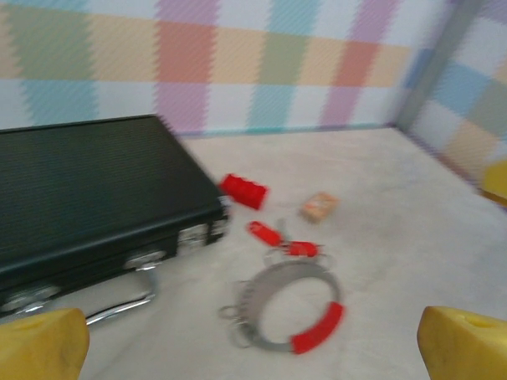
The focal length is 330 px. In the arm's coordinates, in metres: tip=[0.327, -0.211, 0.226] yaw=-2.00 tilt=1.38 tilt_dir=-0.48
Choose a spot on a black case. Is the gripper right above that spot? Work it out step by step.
Black case: at (88, 197)
Where the gripper would land: below the picture
Error right in the picture ≈ -0.127 m
Error up in the picture ≈ 0.197 m
Picture right, in the arm's axes = (cos(yaw), sin(yaw)) = (cos(-2.00), sin(-2.00)) = (-0.416, -0.909)
Picture up, in the arm's axes = (-sin(yaw), cos(yaw)) = (0.909, -0.416)
Move = error right · picture right + error up · picture up = -0.127 · (-0.416, -0.909) + 0.197 · (0.909, -0.416) = (0.232, 0.033) m
Target = tip + move = (0.327, -0.211) + (0.232, 0.033) = (0.559, -0.178) m
Distance to move = √(0.232² + 0.033²) = 0.234 m
Lined up (within 0.02 m)? 0.234 ≥ 0.02, so no
